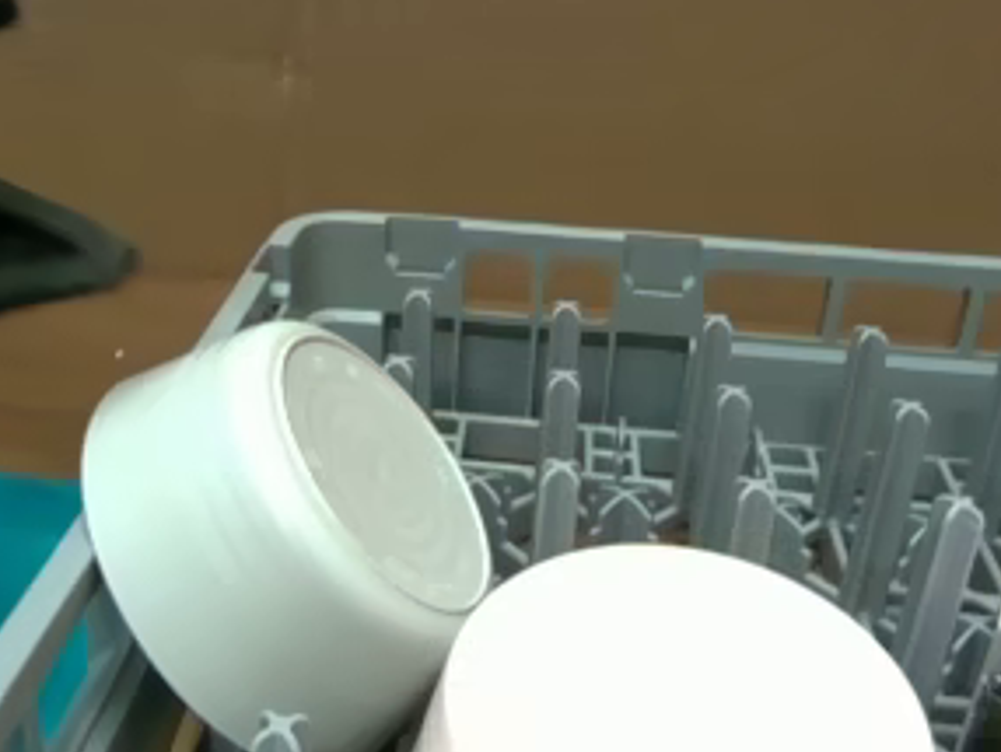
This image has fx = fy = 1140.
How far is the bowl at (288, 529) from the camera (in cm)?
25.1
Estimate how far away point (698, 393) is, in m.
0.450
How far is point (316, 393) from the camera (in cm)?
25.9
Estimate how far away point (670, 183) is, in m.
0.592
